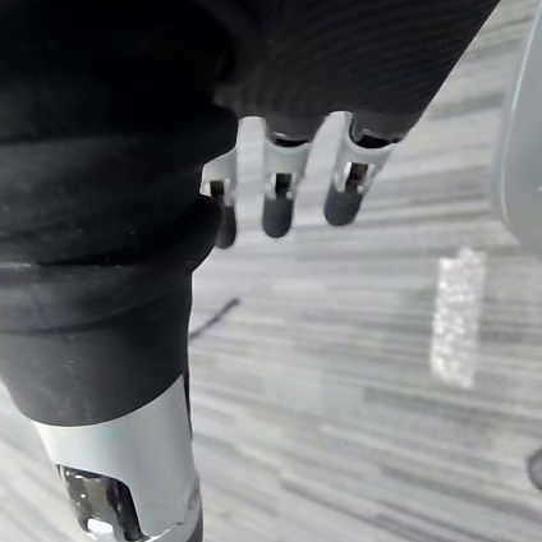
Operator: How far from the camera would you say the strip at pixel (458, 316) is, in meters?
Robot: 0.577 m.
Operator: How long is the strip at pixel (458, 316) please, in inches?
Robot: 8.2 in.
